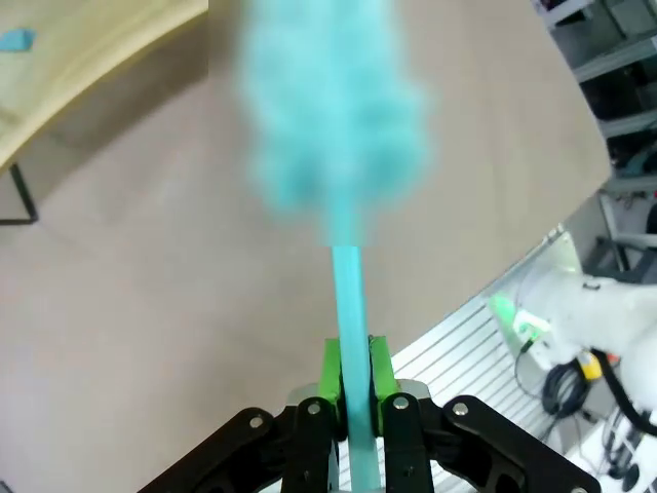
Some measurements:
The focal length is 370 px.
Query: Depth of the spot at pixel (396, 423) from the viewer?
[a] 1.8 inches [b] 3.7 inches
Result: b
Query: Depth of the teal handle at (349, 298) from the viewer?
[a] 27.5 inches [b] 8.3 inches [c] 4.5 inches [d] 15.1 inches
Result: c
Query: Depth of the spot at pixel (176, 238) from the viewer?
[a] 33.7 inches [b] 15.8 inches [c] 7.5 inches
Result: b
